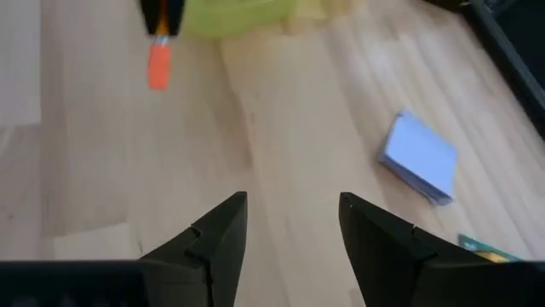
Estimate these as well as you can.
Q1. How broad is the orange eraser cap at pixel (159,54) in millimeters? Reply in plain English.
A1. Measured across, the orange eraser cap at pixel (159,54) comes to 10 mm.

Q2. Next: overall length of the orange eraser cap at pixel (159,54). Report lengths in millimeters. Reply in plain English.
A2. At its longest, the orange eraser cap at pixel (159,54) measures roughly 25 mm.

